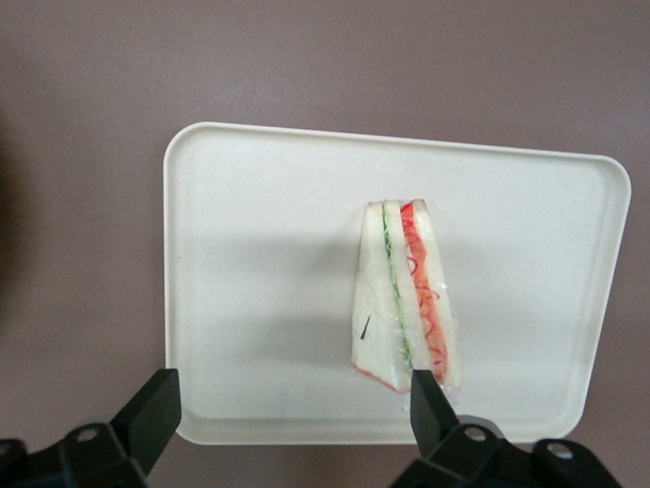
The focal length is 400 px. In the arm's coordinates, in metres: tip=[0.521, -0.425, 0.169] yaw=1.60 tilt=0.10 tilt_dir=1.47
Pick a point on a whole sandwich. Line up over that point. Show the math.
Whole sandwich: pixel (391, 304)
Going straight down, the gripper lands at: (292, 277)
Gap right in the picture ≈ 0.066 m
Gap up in the picture ≈ -0.003 m
Picture right, in the arm's axes = (cos(yaw), sin(yaw)) = (cos(1.60), sin(1.60)) = (-0.029, 1.000)
Picture up, in the arm's axes = (-sin(yaw), cos(yaw)) = (-1.000, -0.029)
Move = gap right · picture right + gap up · picture up = 0.066 · (-0.029, 1.000) + (-0.003) · (-1.000, -0.029) = (0.001, 0.066) m
New position = tip + move = (0.521, -0.425) + (0.001, 0.066) = (0.522, -0.359) m
Distance to move = √(0.001² + 0.066²) = 0.066 m
Lined up already (within 0.02 m)? 0.066 ≥ 0.02, so no
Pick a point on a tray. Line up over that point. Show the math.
Tray: pixel (254, 235)
Going straight down, the gripper lands at: (292, 277)
Gap right in the picture ≈ -0.029 m
Gap up in the picture ≈ 0.036 m
Picture right, in the arm's axes = (cos(yaw), sin(yaw)) = (cos(1.60), sin(1.60)) = (-0.029, 1.000)
Picture up, in the arm's axes = (-sin(yaw), cos(yaw)) = (-1.000, -0.029)
Move = gap right · picture right + gap up · picture up = -0.029 · (-0.029, 1.000) + 0.036 · (-1.000, -0.029) = (-0.035, -0.030) m
New position = tip + move = (0.521, -0.425) + (-0.035, -0.030) = (0.486, -0.455) m
Distance to move = √((-0.035)² + (-0.030)²) = 0.046 m
Lined up already (within 0.02 m)? 0.046 ≥ 0.02, so no
